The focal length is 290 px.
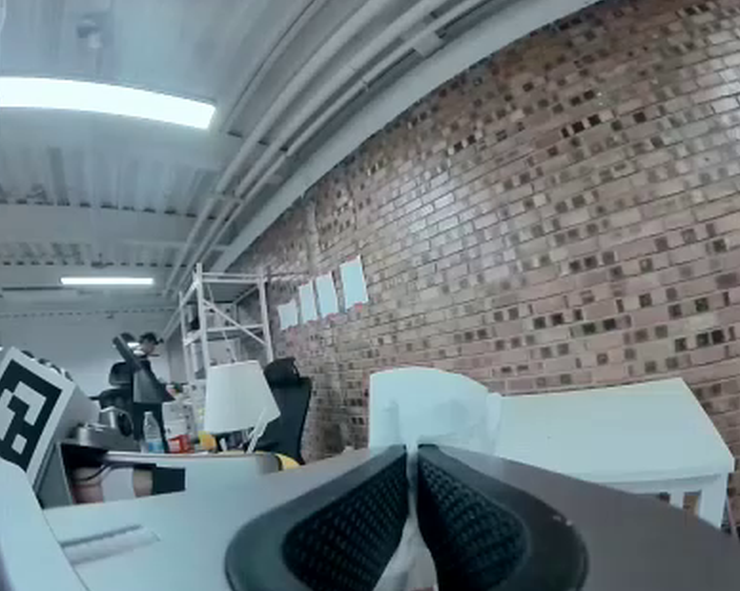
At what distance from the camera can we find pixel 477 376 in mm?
1191

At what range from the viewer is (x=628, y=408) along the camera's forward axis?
0.578 metres

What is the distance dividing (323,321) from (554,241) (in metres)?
1.544

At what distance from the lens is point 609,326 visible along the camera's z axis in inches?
31.88

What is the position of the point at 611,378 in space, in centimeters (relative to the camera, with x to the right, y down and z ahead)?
(85.6, 29.8, 79.4)

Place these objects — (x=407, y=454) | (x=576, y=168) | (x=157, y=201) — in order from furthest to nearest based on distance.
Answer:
(x=157, y=201) → (x=576, y=168) → (x=407, y=454)

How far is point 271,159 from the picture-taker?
2129 mm

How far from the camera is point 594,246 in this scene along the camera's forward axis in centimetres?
85.4

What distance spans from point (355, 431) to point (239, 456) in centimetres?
183.6

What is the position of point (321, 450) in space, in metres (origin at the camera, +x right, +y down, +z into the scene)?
(-0.405, 1.212, 2.098)

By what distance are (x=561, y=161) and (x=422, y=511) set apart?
127.2 cm

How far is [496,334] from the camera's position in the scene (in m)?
1.132

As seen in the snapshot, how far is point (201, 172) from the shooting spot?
2672 millimetres

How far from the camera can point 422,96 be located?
1438mm

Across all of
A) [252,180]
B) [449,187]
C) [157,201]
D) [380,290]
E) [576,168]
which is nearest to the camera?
[576,168]

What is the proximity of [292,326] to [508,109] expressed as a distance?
2090 millimetres

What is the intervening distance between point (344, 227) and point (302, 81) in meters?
0.918

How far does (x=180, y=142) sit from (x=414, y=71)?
5.962ft

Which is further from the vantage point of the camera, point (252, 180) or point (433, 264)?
point (252, 180)

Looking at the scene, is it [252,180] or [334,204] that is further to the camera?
[252,180]

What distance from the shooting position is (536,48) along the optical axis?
960mm

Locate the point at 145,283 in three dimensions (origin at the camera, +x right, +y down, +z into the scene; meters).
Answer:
(-3.064, -0.183, 3.506)

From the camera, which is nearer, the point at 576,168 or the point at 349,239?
the point at 576,168
